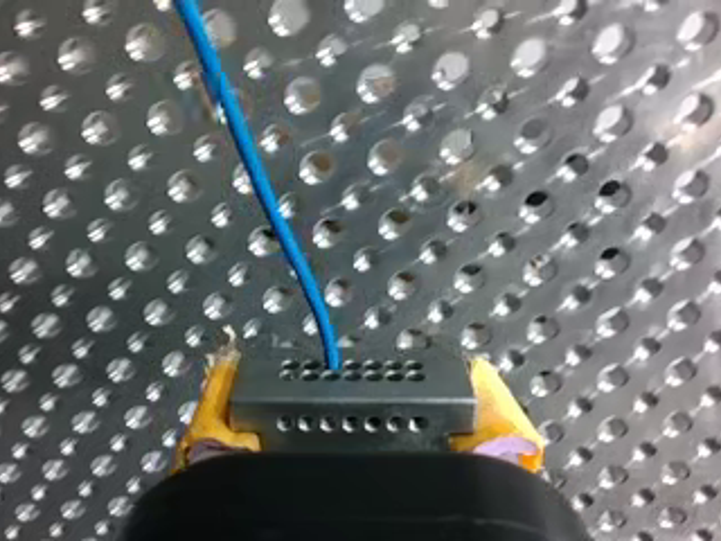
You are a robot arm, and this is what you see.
Input: From where this photo was taken, how far away is the surface at 674,84 (cm)? Leave out the unit.
Output: 17.8
Input: 5.4 cm — is the connector @ 357,391 closer than that to the camera? Reply YES or NO.
Output: NO
Input: Assess if the surface at 499,43 is at a larger distance from the camera than the surface at 116,262. Reply YES or NO.
Output: NO
